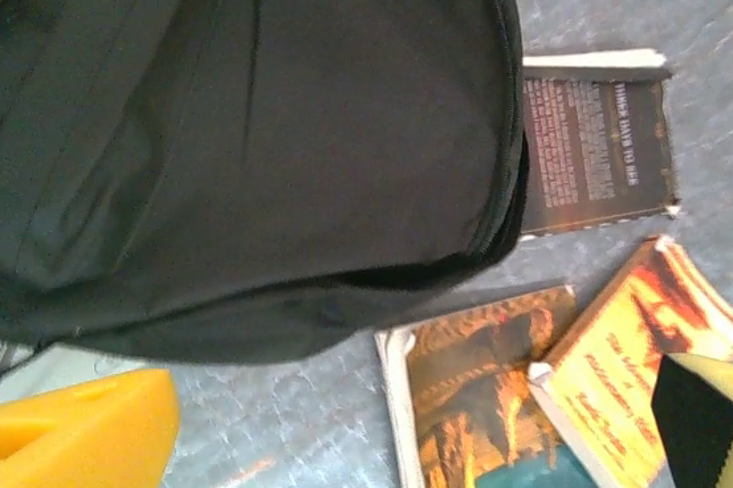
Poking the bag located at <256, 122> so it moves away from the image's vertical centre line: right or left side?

Right

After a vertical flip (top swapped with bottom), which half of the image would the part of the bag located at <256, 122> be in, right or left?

Left

